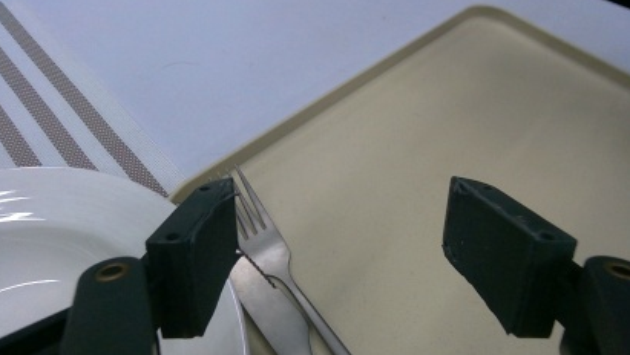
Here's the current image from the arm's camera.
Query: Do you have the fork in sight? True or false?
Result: True
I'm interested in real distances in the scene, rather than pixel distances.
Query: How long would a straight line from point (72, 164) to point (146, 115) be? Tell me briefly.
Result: About 0.056 m, straight-line.
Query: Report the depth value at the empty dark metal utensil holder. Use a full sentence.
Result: I don't see any empty dark metal utensil holder in this image.
